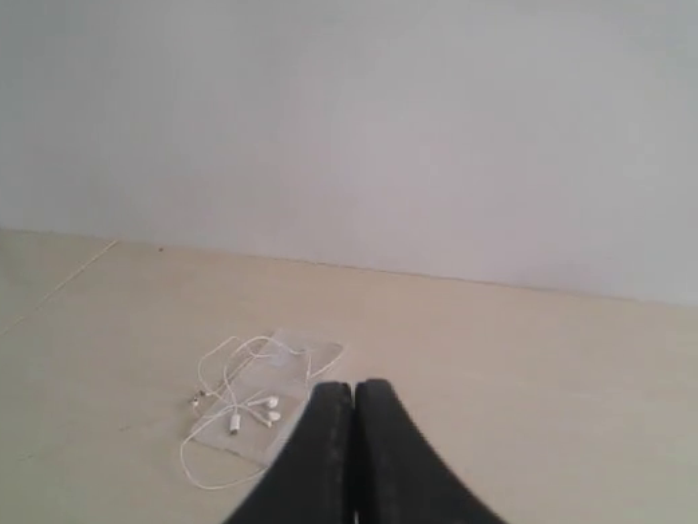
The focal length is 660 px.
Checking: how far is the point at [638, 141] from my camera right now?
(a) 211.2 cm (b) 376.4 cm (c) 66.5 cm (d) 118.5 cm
(c) 66.5 cm
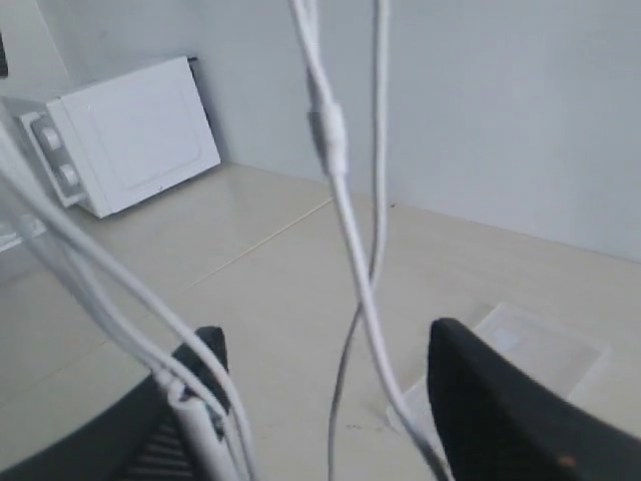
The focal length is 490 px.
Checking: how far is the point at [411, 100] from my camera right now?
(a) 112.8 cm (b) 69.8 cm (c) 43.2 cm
(b) 69.8 cm
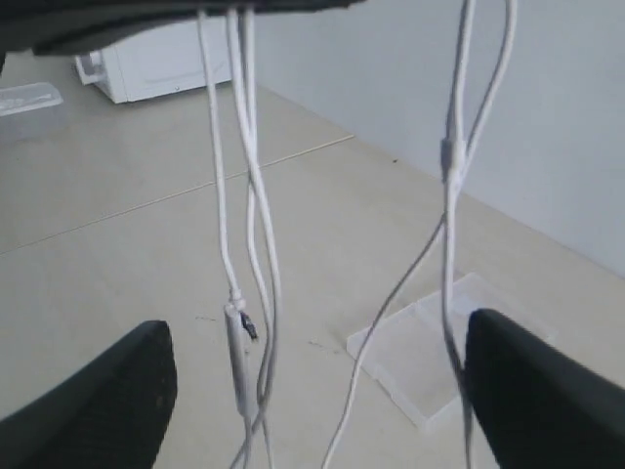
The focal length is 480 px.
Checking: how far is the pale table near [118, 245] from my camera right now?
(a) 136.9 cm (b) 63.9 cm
(b) 63.9 cm
